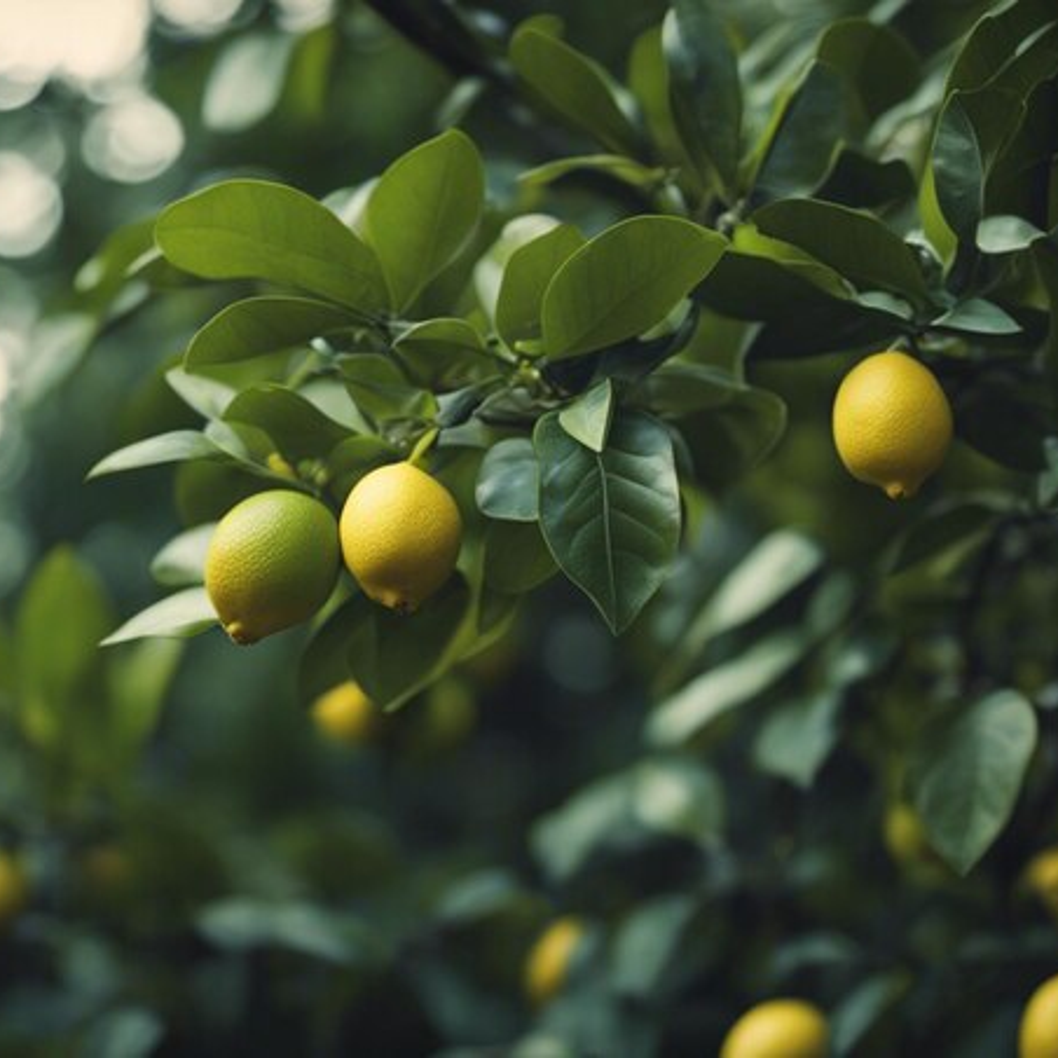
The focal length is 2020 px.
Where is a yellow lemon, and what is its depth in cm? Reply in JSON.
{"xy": [272, 562], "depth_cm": 74.1}
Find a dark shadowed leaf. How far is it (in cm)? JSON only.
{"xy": [609, 511], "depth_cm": 73.8}
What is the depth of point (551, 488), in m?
0.735
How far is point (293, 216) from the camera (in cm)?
77.4
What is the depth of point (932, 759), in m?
0.917
